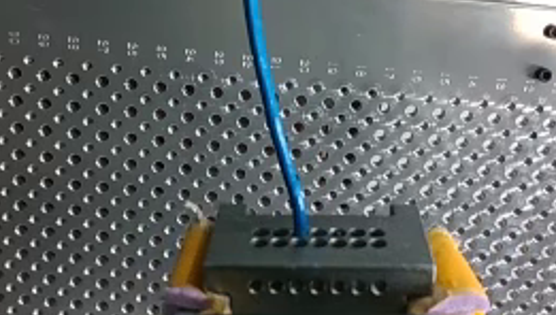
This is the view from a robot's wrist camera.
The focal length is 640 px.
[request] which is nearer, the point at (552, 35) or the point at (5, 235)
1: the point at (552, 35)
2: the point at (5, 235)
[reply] 1
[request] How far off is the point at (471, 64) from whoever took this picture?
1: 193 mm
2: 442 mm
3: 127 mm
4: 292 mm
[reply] 2
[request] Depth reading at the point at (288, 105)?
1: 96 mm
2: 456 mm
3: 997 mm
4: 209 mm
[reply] 2
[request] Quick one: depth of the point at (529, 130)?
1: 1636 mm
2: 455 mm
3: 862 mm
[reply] 2
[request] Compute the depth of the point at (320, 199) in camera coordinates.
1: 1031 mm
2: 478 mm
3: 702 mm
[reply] 2
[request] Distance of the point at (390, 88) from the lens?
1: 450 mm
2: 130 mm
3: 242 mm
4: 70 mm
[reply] 1
